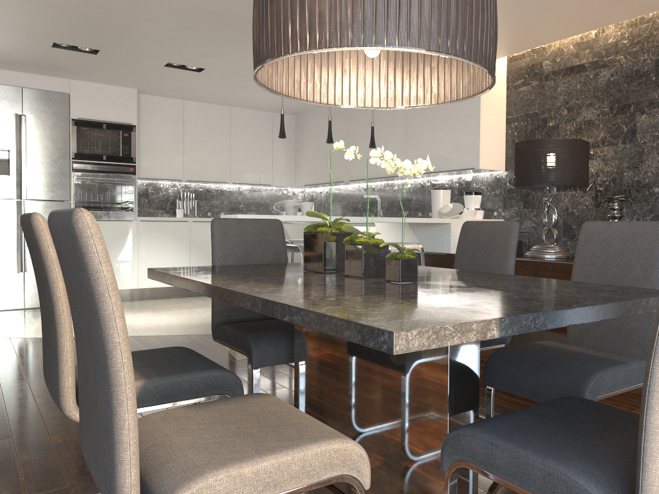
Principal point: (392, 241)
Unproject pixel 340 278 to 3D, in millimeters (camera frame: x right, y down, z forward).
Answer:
(-173, 123, 1897)

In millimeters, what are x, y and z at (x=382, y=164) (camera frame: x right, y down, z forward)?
(-32, -274, 2016)

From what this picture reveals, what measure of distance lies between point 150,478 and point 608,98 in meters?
4.46

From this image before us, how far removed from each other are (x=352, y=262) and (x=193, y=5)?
3.06 m

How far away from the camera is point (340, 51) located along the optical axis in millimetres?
1572

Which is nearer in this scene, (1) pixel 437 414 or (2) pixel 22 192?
(1) pixel 437 414

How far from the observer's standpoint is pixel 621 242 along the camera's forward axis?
216cm

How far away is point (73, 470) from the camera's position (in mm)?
2139

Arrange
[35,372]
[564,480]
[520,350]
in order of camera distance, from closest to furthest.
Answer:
[564,480], [520,350], [35,372]

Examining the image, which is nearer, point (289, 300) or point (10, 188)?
point (289, 300)

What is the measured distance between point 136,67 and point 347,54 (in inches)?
195

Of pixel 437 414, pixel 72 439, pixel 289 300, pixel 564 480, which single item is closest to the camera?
pixel 564 480

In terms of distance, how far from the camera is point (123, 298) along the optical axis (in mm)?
6643

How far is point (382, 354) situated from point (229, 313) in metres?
1.17

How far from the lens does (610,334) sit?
7.09ft

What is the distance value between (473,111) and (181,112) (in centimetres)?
395

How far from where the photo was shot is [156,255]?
22.4 ft

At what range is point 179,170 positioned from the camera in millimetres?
7196

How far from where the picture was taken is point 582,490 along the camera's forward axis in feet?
3.37

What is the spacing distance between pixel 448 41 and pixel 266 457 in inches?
45.7

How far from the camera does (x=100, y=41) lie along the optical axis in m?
4.90

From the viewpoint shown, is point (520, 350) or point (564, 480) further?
point (520, 350)

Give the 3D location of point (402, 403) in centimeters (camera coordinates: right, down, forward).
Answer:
(3, 48, 169)
